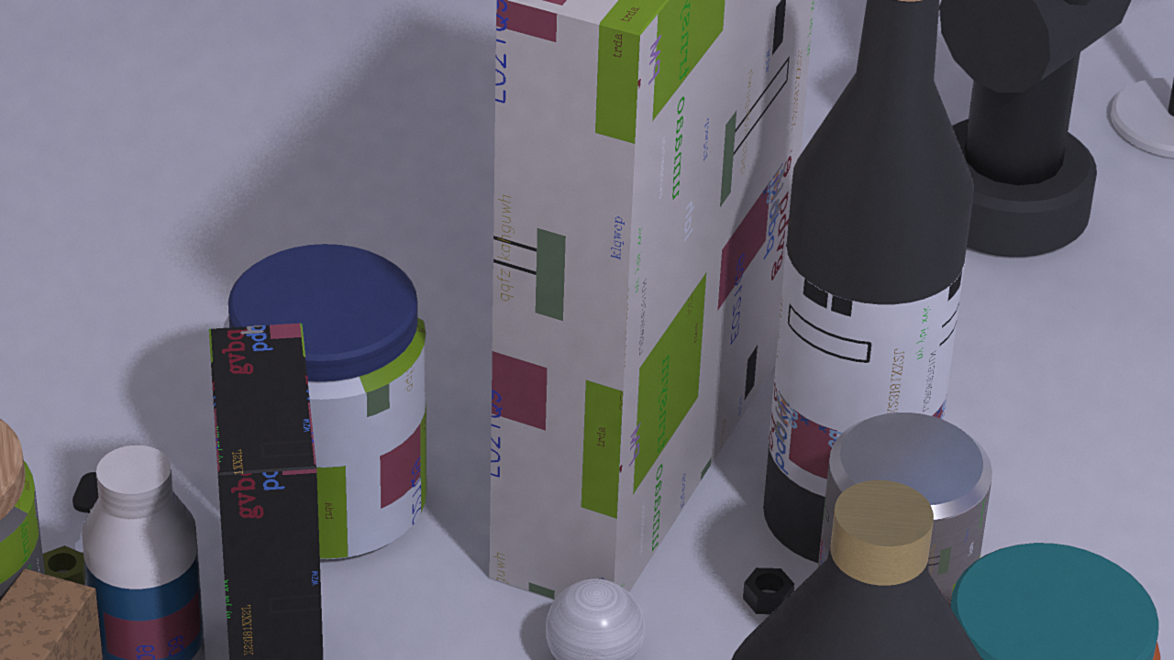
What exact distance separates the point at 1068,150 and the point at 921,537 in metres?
0.68

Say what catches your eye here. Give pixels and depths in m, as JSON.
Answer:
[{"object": "bottle", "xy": [143, 560], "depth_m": 1.222}, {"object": "ball", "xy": [594, 622], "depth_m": 1.261}]

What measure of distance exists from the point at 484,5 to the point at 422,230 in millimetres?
215

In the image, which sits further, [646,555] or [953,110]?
[953,110]

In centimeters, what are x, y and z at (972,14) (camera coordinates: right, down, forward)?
(18.8, -15.4, 146.5)

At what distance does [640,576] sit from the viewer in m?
1.34

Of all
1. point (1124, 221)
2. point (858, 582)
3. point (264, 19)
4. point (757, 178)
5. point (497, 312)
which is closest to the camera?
point (858, 582)

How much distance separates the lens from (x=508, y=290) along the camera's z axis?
1.23 meters

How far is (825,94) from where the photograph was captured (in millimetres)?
1642

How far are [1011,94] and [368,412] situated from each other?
1.294ft

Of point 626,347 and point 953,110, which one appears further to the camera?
point 953,110

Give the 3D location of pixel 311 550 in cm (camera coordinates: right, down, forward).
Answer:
(-10.7, 8.6, 117.2)

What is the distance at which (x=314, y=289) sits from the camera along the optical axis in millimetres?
1302

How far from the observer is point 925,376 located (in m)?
1.29

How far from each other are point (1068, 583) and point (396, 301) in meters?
0.33

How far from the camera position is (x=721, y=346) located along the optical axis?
4.450 ft

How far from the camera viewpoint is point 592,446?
1.26m

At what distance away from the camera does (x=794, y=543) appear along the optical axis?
1.35 metres
